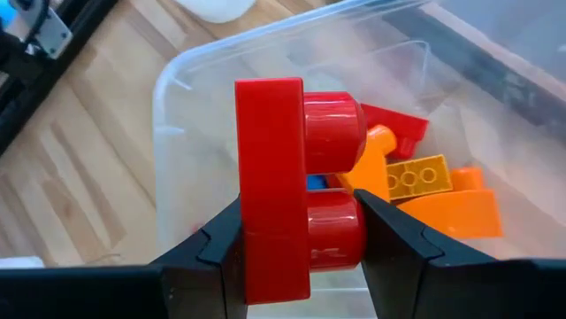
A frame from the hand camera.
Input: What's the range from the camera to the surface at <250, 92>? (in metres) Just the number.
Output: 0.076
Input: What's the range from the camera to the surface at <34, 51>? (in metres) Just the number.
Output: 0.441
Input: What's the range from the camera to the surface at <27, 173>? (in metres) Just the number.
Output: 0.465
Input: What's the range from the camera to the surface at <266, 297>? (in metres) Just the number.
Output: 0.082
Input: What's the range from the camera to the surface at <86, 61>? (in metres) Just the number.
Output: 0.455
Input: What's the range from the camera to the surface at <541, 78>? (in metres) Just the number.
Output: 0.258
